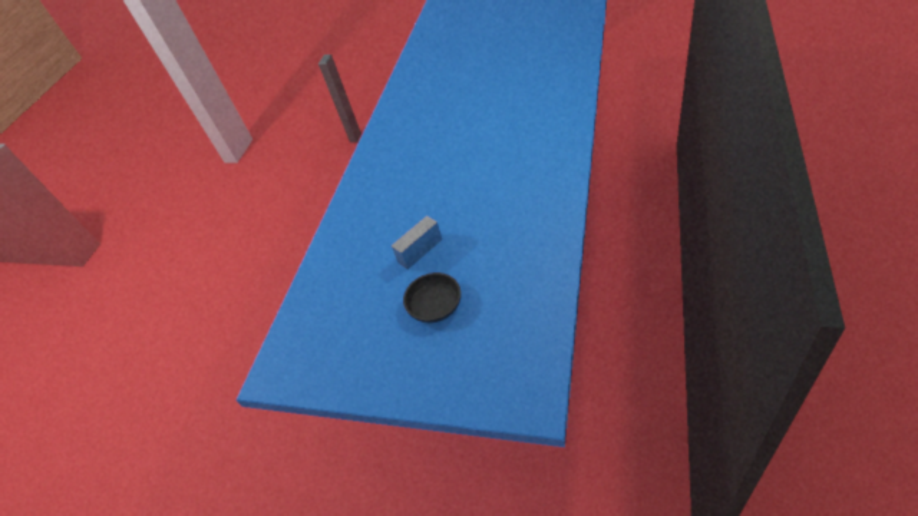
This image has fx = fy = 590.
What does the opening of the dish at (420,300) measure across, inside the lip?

approx. 10 cm

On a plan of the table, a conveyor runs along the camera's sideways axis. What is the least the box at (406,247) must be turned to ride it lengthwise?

approx. 45°

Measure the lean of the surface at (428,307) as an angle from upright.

approx. 90°

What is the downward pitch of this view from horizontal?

approx. 48°

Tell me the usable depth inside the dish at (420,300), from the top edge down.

approx. 2 cm

